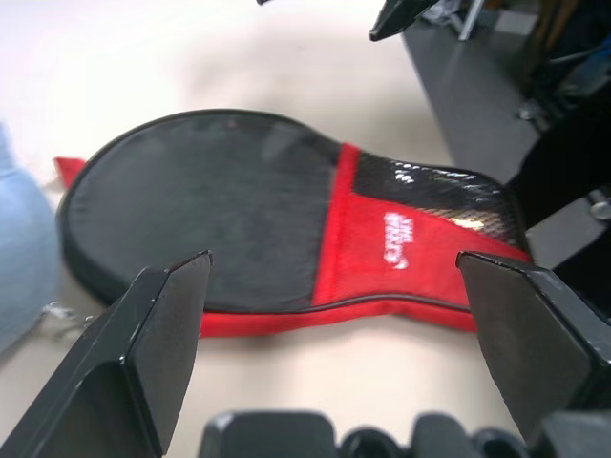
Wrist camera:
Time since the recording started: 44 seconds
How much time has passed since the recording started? 44 seconds have passed since the recording started.
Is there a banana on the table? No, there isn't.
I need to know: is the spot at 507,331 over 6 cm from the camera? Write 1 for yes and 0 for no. 1
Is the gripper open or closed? It is open.
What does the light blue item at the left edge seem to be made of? It seems to be made of soft fabric.
